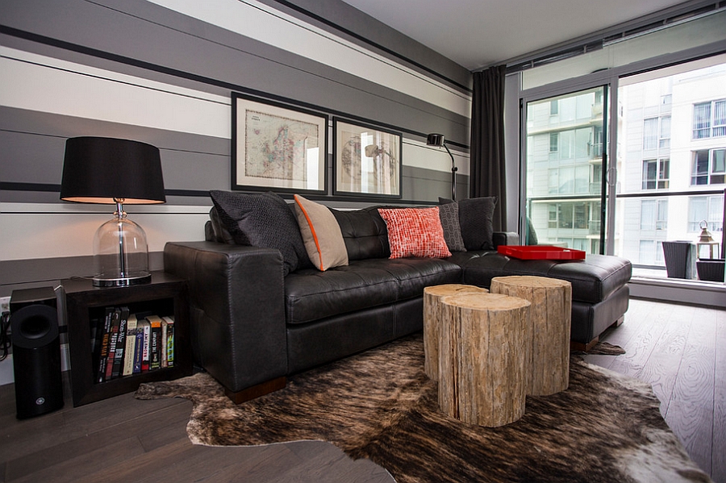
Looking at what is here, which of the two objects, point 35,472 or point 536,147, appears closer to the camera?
point 35,472

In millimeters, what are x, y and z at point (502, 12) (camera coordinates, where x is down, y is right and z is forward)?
(-2147, 1312, 3490)

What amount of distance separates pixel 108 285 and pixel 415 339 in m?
1.74

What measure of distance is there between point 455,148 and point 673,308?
273 cm

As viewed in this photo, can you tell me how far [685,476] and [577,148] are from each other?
12.7 feet

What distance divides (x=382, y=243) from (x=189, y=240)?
1.41m

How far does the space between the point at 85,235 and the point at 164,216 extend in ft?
1.36

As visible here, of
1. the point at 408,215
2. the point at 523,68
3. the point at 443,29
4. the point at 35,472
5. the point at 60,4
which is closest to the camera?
the point at 35,472

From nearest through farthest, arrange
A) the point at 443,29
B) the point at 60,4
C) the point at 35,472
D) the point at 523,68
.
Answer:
the point at 35,472 → the point at 60,4 → the point at 443,29 → the point at 523,68

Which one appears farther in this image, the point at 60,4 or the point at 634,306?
the point at 634,306

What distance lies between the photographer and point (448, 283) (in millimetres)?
2645

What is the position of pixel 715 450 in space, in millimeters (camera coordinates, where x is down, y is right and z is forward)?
(702, 1183, 1251)

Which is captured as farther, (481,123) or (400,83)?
(481,123)

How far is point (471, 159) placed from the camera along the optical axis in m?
4.73

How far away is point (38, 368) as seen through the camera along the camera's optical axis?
1.50 metres

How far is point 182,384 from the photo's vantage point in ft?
5.84

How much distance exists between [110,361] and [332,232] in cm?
131

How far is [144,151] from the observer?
5.85ft

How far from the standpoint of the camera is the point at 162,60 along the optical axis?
2.23 metres

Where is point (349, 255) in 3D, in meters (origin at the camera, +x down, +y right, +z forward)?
(0.10, -0.10, 2.73)

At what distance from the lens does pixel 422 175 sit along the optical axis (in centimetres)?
417

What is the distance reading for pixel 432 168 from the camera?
4.31 metres

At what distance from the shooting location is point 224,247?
5.73 feet
